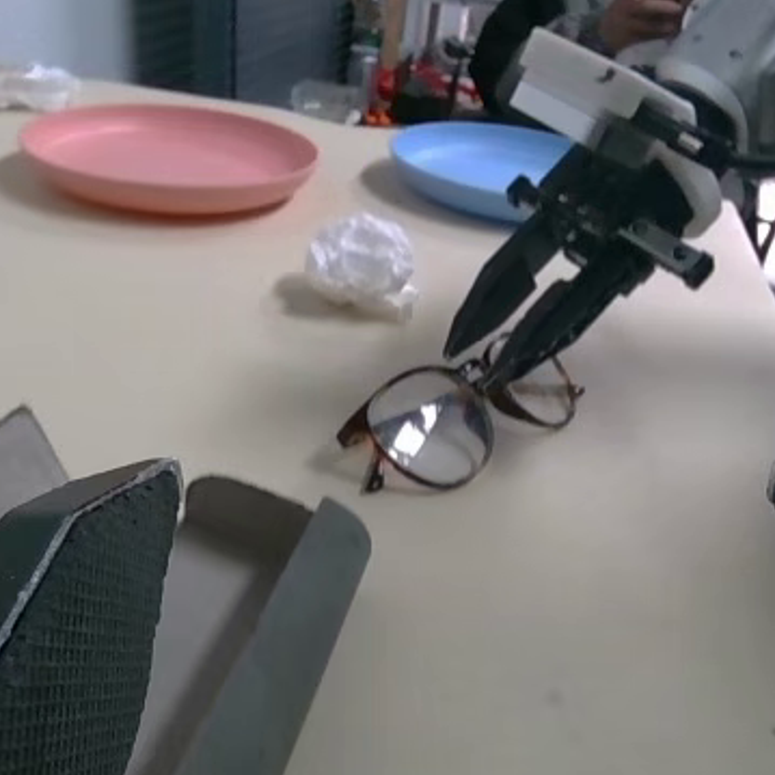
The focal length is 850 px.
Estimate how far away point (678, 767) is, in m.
0.22
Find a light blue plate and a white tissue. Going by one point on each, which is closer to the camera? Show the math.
Light blue plate: pixel (437, 152), depth ≈ 67.6 cm
White tissue: pixel (361, 260), depth ≈ 41.1 cm
Comparison: 41.1 < 67.6
Answer: white tissue
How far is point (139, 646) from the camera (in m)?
0.09
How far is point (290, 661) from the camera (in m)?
0.20
